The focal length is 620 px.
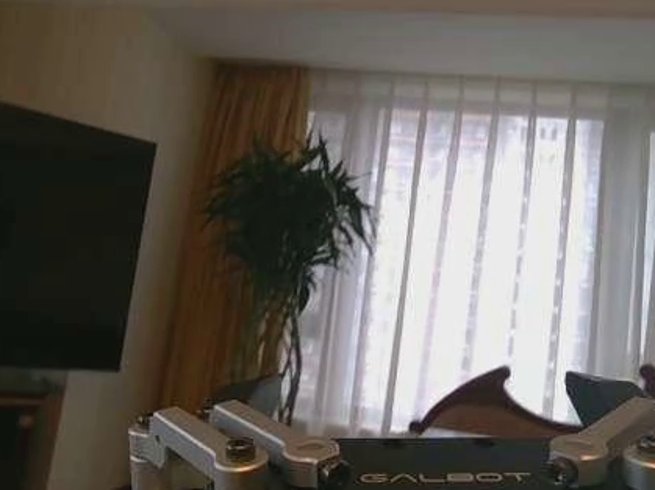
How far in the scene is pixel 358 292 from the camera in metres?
3.213

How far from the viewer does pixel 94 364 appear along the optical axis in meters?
2.453

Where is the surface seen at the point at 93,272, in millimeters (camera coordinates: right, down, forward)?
(-892, 104, 2462)

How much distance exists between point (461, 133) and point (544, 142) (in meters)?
0.427

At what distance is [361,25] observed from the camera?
2.598 m

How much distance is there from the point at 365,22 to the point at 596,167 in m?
1.368

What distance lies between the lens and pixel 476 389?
2.393 m

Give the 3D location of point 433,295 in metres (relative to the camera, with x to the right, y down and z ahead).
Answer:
(0.540, 0.256, 3.089)

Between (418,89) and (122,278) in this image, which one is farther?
(418,89)

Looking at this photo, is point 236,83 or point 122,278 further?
point 236,83

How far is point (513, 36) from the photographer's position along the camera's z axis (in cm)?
249.0

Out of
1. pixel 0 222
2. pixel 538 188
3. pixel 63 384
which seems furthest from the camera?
pixel 538 188

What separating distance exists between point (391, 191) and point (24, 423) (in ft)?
6.321

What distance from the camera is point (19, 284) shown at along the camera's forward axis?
7.616 feet

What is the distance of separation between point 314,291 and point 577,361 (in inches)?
53.18

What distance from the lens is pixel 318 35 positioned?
2764 mm

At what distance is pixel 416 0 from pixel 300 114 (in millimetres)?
1057

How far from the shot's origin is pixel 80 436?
273.4 cm

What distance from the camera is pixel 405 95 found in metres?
3.280

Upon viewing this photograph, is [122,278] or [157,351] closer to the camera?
[122,278]

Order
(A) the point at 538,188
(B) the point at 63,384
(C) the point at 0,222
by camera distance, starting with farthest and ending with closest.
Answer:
1. (A) the point at 538,188
2. (B) the point at 63,384
3. (C) the point at 0,222

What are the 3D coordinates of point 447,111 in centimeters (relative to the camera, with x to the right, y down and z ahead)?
(63.6, -70.8, 320.5)

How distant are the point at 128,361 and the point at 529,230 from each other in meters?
2.029
